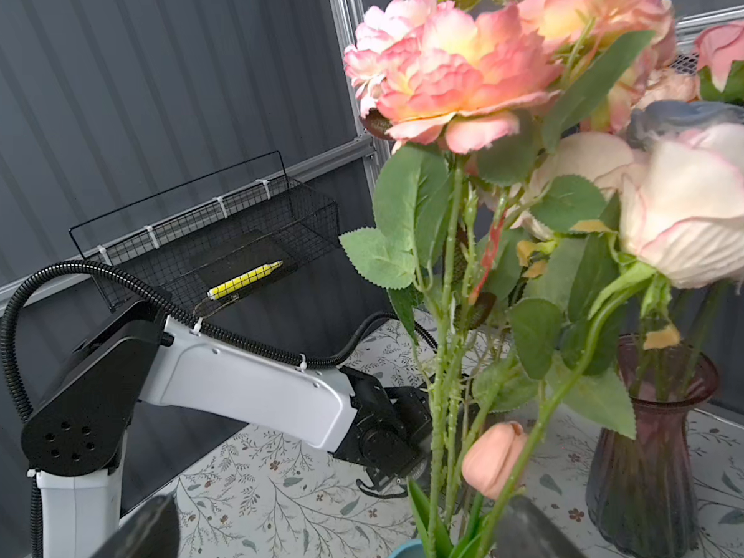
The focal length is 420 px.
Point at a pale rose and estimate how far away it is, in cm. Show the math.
Position in the image: (716, 197)
Edges: (687, 132), (731, 276)
Span in the image = √((731 − 687)² + (276 − 132)²) = 151 px
True span ≈ 5.8 cm
Distance from the camera = focal length × true span / span in the image = 420 × 5.8 / 151 = 16.1 cm
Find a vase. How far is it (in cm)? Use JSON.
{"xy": [641, 503], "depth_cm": 41.6}
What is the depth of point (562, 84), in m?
0.18
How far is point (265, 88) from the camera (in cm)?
78.1
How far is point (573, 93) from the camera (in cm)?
17.2
